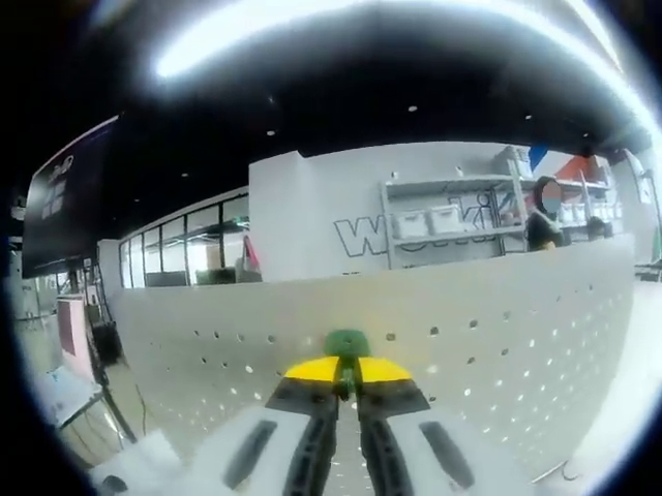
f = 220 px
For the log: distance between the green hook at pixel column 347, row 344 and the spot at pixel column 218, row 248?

approx. 13.4 ft

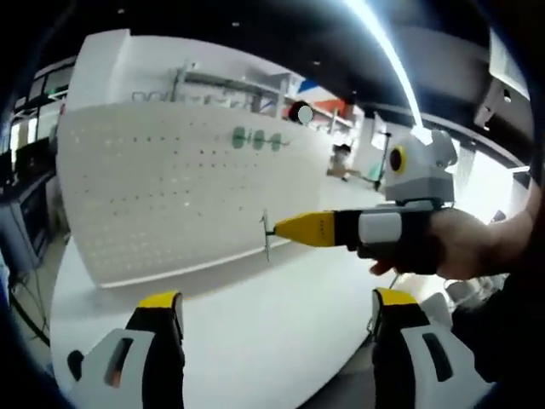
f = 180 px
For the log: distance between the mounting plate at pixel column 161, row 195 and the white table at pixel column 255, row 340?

approx. 1.1 ft

